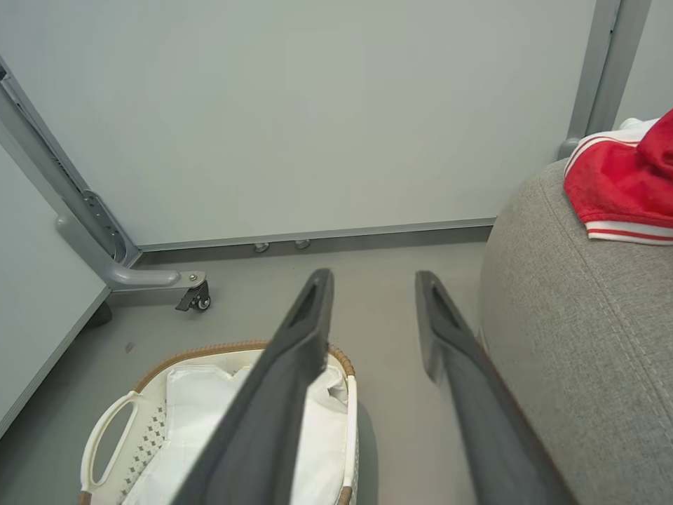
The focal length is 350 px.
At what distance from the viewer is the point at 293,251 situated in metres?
0.857

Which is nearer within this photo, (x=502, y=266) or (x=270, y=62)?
(x=502, y=266)

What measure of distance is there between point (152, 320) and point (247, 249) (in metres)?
0.265

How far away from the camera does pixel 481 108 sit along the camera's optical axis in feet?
1.826

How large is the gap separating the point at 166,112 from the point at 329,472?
0.629 meters

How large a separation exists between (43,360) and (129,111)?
0.462 meters

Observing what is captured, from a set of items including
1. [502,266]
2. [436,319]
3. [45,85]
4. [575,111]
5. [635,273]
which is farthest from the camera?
[45,85]

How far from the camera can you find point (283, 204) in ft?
2.401

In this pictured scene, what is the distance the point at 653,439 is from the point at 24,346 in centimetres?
80.5

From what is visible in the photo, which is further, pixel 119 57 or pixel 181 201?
pixel 181 201

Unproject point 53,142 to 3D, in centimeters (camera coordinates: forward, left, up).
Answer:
(68.8, 55.1, 21.4)

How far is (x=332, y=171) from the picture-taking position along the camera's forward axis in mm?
666

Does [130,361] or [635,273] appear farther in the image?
[130,361]

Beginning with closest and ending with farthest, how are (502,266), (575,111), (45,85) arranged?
1. (502,266)
2. (575,111)
3. (45,85)

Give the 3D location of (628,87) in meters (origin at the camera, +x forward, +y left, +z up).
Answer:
(0.502, -0.468, 0.266)

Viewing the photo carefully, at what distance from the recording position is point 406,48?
514 mm

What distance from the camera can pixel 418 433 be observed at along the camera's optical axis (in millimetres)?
478

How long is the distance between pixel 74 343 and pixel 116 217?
28.7 centimetres

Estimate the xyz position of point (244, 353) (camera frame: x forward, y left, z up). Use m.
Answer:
(0.481, 0.125, -0.139)

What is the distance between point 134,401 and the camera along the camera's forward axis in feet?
1.475

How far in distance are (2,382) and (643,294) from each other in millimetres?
816

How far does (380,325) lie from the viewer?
2.075ft

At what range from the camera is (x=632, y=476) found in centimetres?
16.4
